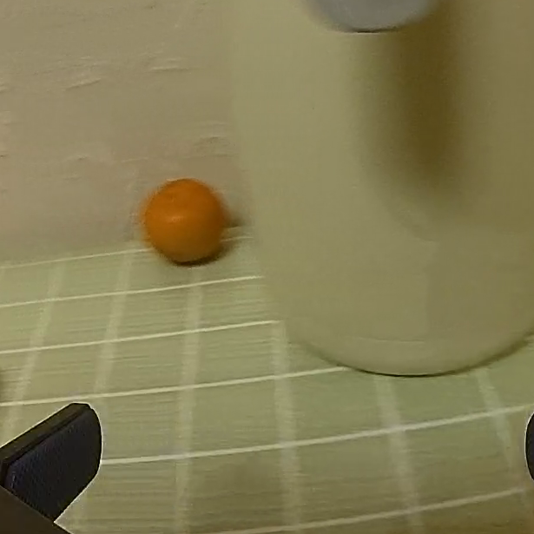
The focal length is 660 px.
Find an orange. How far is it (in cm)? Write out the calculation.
Location: (183, 216)
Opposite edges: (141, 220), (226, 220)
Size in pixels = 226 - 141 = 85 px
Physical size ≈ 4.2 cm
Depth = focal length * physical size / size in pixels = 660 * 4.2 / 85 = 32.6 cm
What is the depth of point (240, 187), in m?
0.36
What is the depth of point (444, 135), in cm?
18.4
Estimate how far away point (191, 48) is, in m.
0.31
